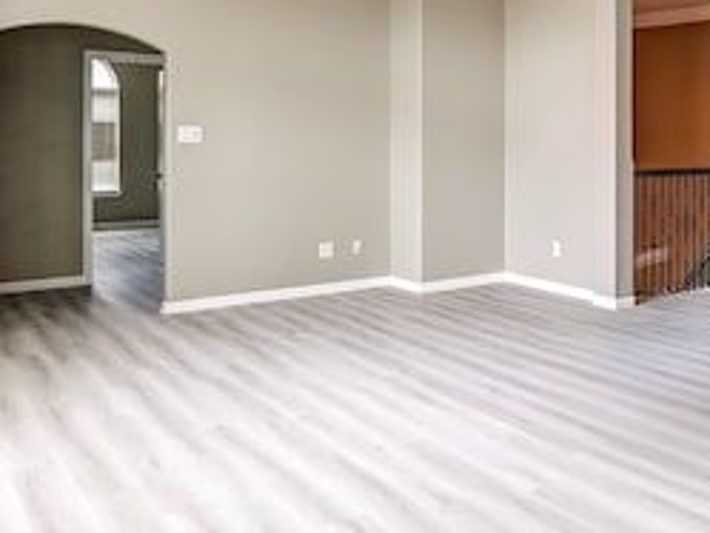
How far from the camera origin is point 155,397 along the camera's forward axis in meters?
4.95

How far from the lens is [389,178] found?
7.86m

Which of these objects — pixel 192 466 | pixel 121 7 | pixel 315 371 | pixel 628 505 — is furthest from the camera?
pixel 121 7

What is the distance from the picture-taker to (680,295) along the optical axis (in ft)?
22.7

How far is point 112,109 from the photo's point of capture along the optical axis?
1320 cm

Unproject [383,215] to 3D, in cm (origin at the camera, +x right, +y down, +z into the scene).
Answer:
(30, -50, 787)

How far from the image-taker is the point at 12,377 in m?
5.53

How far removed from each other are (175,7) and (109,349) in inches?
106

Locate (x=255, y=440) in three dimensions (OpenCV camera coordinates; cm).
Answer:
(-41, 77, 417)

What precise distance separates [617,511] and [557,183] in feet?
14.5

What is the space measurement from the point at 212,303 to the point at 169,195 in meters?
0.94

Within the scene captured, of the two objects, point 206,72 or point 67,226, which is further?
point 67,226

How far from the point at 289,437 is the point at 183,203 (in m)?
3.37

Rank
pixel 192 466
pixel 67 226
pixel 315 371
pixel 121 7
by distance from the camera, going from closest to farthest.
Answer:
1. pixel 192 466
2. pixel 315 371
3. pixel 121 7
4. pixel 67 226

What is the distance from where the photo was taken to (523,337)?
19.0ft

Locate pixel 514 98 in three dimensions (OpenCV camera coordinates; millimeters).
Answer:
(1506, -1588, 7584)

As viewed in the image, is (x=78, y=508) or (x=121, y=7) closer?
(x=78, y=508)

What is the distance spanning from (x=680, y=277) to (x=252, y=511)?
300 inches

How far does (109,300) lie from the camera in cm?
785

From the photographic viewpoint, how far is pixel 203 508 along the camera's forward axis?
3488 millimetres

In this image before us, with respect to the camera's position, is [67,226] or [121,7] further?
[67,226]

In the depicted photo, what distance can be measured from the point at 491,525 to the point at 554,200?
4.54 meters

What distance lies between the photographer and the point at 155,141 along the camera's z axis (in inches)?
507
